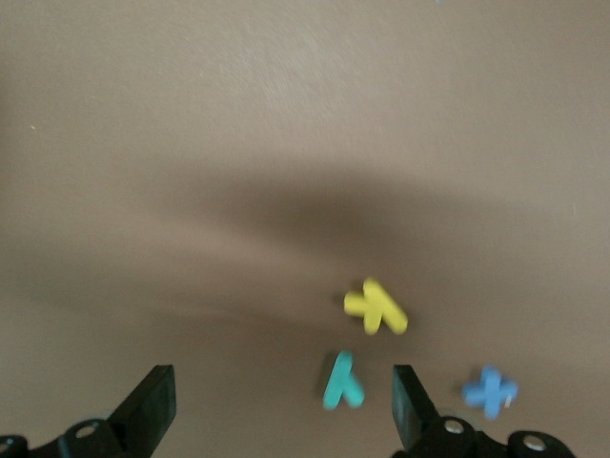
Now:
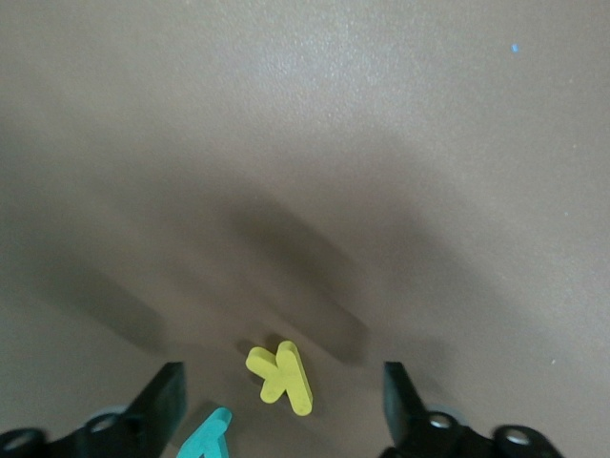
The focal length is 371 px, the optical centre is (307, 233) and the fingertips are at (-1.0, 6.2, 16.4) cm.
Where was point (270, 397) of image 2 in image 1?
[373, 326]
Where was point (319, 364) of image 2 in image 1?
[399, 285]
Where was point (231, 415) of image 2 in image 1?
[351, 354]
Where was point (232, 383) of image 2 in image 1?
[341, 329]
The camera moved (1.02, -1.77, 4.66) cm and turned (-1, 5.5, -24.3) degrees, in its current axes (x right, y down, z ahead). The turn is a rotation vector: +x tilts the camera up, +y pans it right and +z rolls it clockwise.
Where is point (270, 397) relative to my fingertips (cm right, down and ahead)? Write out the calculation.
Same point in image 1: (373, 326)
Lens distortion: small
With the camera's turn undone = (373, 326) rotated by (1, -5.5, 24.3) degrees = (296, 330)
Parallax in y = 330 - 397 = -67 px
Pixels from centre = 330 - 233 = 97 px
Depth = (focal length * move down - pixels from centre * move ahead) / parallax = (371 * (-1.77) - 97 * 4.66) / (-67) = (-656.67 - 452.02) / (-67) = -1108.69 / (-67) = 16.5 cm
Right of the camera = (x - centre x) * depth / focal length = (270 - 307) * 16.5 / 371 = -1.6 cm
Down from the camera = (y - centre y) * depth / focal length = (397 - 233) * 16.5 / 371 = 7.3 cm
Offset = (right, down, depth) - fingertips = (-1.6, 7.3, 16.5) - (-1.0, 6.2, 16.4) = (-0.6, 1.1, 0.1) cm
Between the fingers? maybe
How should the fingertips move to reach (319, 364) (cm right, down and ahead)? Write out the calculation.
Same point in image 1: (399, 285)
Lens distortion: small
With the camera's turn undone = (399, 285) rotated by (1, -5.5, 24.3) degrees = (335, 303)
Parallax in y = 303 - 364 = -61 px
Pixels from centre = 303 - 233 = 70 px
Depth = (focal length * move down - pixels from centre * move ahead) / parallax = (371 * (-1.77) - 70 * 4.66) / (-61) = (-656.67 - 326.2) / (-61) = -982.87 / (-61) = 16.1 cm
Right of the camera = (x - centre x) * depth / focal length = (319 - 307) * 16.1 / 371 = 0.5 cm
Down from the camera = (y - centre y) * depth / focal length = (364 - 233) * 16.1 / 371 = 5.7 cm
Offset = (right, down, depth) - fingertips = (0.5, 5.7, 16.1) - (-1.0, 6.2, 16.4) = (1.5, -0.5, -0.3) cm
Between the fingers? yes
